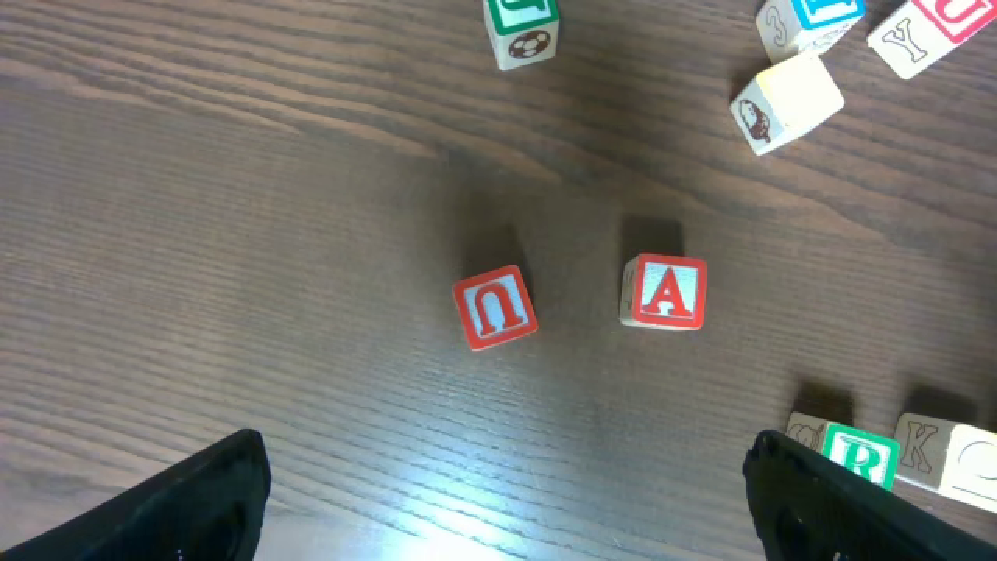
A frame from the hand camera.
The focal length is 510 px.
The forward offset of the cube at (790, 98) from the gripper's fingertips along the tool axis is 164 millimeters.
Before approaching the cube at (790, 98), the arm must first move 127 millimeters right and 47 millimeters up.
